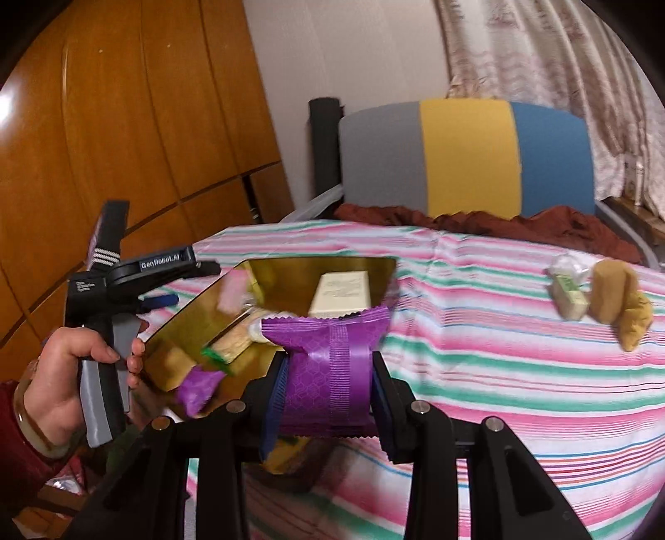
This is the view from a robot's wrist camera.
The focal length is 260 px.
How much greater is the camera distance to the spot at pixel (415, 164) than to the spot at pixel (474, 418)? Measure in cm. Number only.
71.3
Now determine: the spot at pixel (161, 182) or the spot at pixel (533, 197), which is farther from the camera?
spot at pixel (161, 182)
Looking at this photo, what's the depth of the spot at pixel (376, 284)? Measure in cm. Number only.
34.9
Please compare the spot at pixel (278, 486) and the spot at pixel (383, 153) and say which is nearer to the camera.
spot at pixel (278, 486)
